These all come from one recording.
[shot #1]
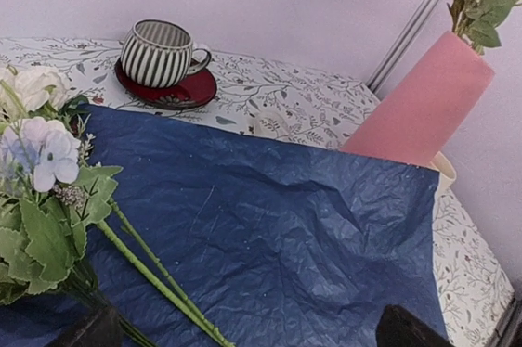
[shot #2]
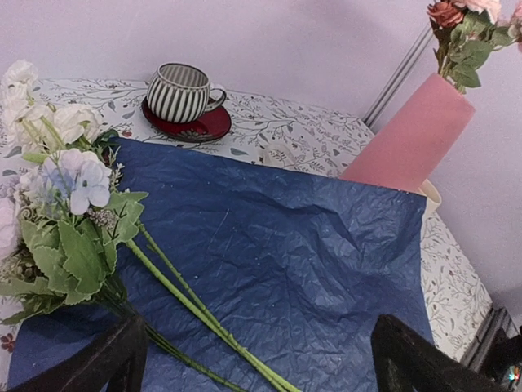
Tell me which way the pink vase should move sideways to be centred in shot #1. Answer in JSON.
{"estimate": "left"}

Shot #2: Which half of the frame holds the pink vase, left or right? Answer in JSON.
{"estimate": "right"}

